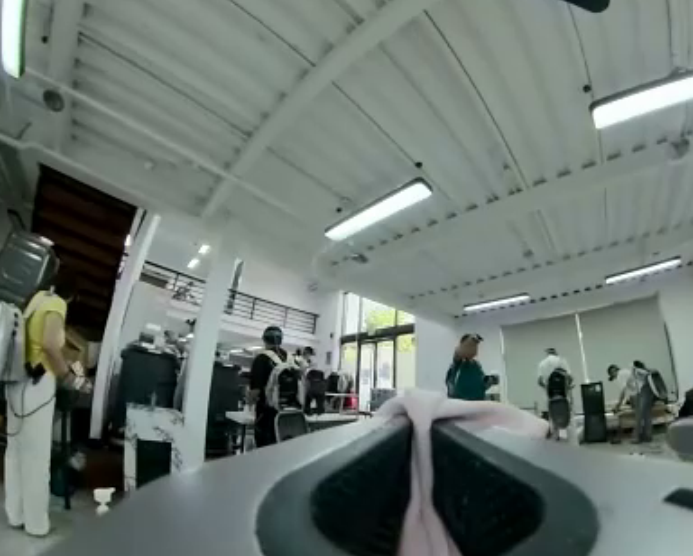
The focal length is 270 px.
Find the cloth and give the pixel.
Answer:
(443, 551)

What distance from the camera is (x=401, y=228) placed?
3078 mm

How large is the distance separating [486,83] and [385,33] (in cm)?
75.4

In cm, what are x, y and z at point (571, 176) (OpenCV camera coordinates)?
(194.0, -94.7, 179.9)

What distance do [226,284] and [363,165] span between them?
6.467 feet

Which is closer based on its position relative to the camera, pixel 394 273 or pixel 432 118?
pixel 432 118

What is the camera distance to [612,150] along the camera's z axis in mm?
1457

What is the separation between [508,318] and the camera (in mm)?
4921

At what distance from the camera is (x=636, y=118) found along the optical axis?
3.708 feet

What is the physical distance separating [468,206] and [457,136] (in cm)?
92.3

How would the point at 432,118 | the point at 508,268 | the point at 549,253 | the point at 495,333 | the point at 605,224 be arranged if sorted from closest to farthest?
the point at 432,118
the point at 605,224
the point at 549,253
the point at 508,268
the point at 495,333

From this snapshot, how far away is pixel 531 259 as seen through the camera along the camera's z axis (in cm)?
335.1

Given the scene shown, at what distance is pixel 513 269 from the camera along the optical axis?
3742 mm

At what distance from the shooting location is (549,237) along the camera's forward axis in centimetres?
276.9

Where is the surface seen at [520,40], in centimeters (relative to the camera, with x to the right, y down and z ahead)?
(91.3, -141.2, 106.0)

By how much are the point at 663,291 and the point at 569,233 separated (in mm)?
3029

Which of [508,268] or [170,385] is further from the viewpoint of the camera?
[508,268]

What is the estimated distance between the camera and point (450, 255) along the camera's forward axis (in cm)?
357.1
